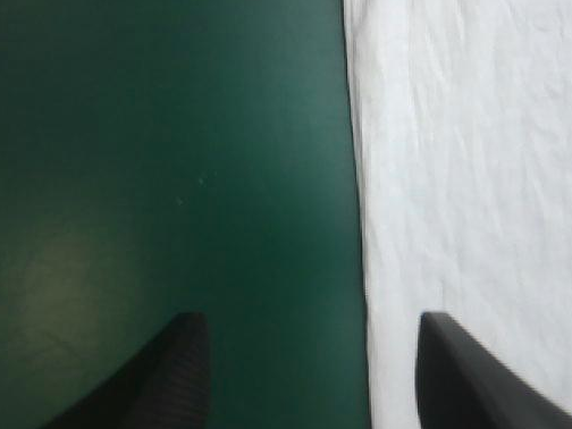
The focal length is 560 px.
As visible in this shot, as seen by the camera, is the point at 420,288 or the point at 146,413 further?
the point at 420,288

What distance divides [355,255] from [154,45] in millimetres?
133

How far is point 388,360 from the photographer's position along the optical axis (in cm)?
25.4

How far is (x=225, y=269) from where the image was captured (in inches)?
10.23

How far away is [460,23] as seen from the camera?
9.81 inches

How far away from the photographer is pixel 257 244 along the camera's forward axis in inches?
10.18

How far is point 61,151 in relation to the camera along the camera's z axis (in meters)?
0.26

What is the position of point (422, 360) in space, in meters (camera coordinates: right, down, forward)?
(0.027, 0.029, 0.112)

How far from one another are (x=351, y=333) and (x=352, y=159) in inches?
3.16

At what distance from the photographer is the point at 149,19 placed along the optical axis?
258 millimetres

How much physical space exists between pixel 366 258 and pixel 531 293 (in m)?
0.07

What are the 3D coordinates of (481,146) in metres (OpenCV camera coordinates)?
(0.088, -0.030, 0.247)

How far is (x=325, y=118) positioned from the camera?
0.837 ft

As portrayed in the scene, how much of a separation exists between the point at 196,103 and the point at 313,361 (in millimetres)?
130

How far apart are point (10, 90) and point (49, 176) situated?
43mm

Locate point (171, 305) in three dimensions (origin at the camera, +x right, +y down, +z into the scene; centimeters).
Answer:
(-5.2, 4.2, 26.2)

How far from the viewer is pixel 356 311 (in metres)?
0.26

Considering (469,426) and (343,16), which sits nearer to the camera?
(469,426)

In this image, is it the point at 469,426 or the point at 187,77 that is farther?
the point at 187,77

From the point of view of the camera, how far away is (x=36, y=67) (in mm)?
260

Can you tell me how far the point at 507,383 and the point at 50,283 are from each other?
0.742 ft
